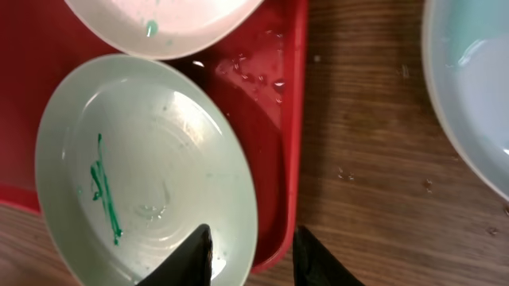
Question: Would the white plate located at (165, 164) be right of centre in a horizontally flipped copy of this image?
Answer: Yes

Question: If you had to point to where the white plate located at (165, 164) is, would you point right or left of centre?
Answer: Left

